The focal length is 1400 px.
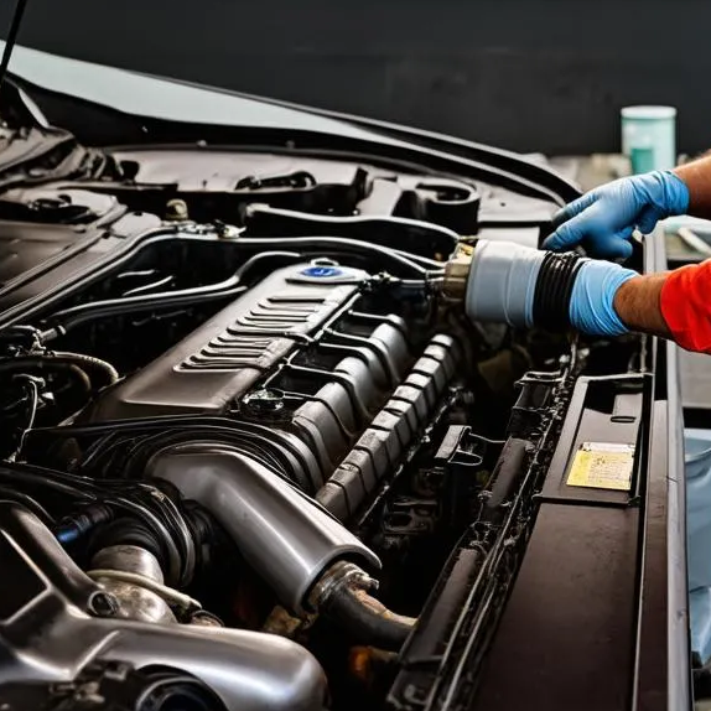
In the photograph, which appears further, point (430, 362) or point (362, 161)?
point (362, 161)

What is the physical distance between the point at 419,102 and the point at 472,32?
0.94 feet

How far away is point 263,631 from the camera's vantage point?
4.75 feet

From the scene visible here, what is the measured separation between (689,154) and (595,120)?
32cm

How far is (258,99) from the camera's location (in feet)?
10.2

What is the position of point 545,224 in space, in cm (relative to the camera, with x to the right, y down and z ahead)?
(33, -23, 240)

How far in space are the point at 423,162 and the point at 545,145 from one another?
1.81 metres

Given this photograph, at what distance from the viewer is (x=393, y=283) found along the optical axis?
6.80 feet

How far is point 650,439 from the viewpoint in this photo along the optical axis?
5.07ft

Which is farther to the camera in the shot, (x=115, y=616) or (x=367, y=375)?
(x=367, y=375)

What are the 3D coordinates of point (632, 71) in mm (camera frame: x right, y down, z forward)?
(886, -910, 4435)

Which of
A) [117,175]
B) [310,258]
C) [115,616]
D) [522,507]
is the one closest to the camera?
[115,616]

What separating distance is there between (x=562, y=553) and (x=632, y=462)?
0.24 m

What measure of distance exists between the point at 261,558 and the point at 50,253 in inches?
34.2

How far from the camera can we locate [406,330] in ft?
6.71

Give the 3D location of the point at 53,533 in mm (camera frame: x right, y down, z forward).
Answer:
(-278, 164, 1300)

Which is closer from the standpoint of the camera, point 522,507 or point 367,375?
point 522,507

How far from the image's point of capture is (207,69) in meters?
4.76

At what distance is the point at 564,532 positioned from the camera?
132cm

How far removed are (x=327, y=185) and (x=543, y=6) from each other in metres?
2.18

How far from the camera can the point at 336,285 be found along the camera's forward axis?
2050 millimetres

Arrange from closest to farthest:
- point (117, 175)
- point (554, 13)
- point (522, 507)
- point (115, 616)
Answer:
point (115, 616)
point (522, 507)
point (117, 175)
point (554, 13)

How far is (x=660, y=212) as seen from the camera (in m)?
2.01
